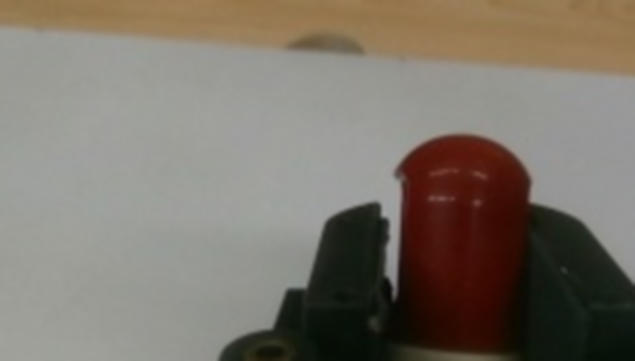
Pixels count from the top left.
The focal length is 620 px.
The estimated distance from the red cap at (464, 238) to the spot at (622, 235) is 0.17 m.
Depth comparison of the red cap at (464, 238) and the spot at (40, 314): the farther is the spot at (40, 314).
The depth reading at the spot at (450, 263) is 0.08 m.
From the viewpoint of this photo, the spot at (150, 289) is 0.24 m away.
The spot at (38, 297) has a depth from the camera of 0.25 m.
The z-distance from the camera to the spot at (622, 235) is 0.22 m.
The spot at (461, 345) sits 0.08 m from the camera.
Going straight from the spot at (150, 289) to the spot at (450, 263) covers 0.18 m.
